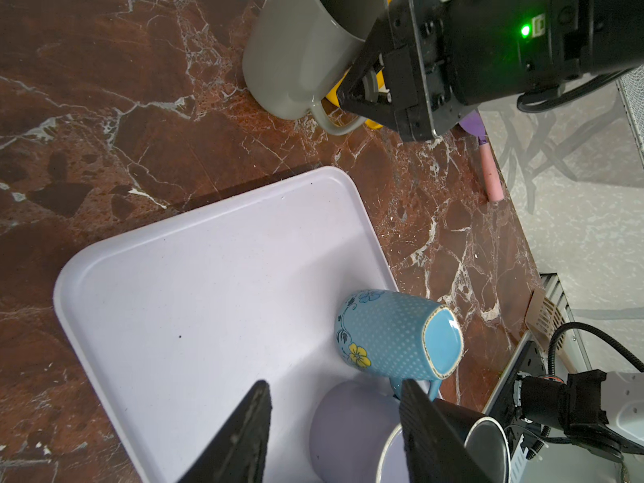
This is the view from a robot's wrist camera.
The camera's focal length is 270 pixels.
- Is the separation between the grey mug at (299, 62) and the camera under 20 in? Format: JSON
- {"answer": true}
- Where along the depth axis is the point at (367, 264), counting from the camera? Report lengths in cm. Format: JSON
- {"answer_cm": 32}
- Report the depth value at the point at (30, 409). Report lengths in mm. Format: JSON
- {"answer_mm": 176}
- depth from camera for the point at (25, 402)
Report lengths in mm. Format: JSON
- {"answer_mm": 176}
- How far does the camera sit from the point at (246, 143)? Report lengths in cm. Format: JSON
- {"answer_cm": 27}
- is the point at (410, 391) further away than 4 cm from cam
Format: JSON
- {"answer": true}
